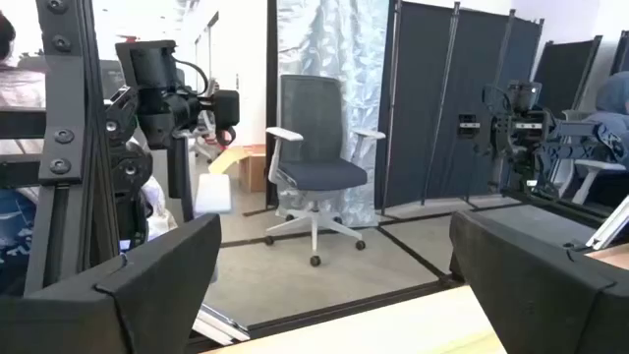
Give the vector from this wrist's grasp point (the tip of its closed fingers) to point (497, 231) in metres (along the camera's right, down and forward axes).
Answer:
(0.042, -0.002, -0.019)

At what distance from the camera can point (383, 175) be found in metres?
2.465

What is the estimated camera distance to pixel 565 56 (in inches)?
90.76

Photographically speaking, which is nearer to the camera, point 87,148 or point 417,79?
point 87,148

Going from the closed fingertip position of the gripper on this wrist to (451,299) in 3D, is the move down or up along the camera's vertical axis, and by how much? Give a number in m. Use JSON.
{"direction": "down", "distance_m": 0.143}

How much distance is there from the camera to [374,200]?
2505 mm

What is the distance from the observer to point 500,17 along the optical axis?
2.403m

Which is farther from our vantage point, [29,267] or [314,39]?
[314,39]

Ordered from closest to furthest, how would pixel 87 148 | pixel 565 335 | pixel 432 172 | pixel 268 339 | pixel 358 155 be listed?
pixel 565 335 → pixel 87 148 → pixel 268 339 → pixel 358 155 → pixel 432 172

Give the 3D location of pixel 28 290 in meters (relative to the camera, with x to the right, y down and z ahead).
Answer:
(-0.136, 0.056, 0.152)

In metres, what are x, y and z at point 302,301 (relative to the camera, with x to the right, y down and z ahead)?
(-0.052, 0.623, 1.571)

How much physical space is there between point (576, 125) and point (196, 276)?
976 mm

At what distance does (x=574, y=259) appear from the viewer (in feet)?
0.235

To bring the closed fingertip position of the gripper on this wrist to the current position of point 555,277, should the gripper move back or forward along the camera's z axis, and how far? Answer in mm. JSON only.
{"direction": "back", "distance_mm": 40}

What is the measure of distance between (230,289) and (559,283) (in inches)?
67.51

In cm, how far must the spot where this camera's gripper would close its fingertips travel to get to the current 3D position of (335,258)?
194.7

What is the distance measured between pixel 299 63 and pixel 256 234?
3.848 feet

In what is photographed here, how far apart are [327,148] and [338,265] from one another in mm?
773

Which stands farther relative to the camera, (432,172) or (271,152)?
(432,172)

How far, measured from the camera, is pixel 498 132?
2.399 feet

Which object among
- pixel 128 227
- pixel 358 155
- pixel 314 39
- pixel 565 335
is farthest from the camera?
pixel 358 155

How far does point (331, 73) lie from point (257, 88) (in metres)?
0.663

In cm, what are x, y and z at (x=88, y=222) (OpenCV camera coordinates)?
(-12.1, 2.6, 17.2)

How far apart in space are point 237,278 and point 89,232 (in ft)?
5.433

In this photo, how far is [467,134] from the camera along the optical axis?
0.780 metres

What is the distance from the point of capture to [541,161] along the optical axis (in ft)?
2.548

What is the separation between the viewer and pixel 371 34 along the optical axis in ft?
7.062
